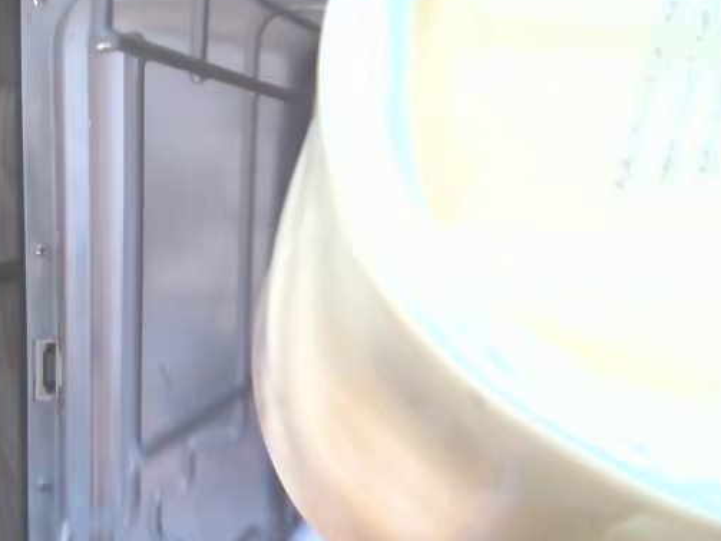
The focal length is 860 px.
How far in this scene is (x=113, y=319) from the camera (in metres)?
0.43

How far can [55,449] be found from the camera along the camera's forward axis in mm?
446

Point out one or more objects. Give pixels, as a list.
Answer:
- mug cup (541, 267)

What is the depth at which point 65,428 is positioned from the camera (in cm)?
44.3

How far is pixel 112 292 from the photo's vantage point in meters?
0.43
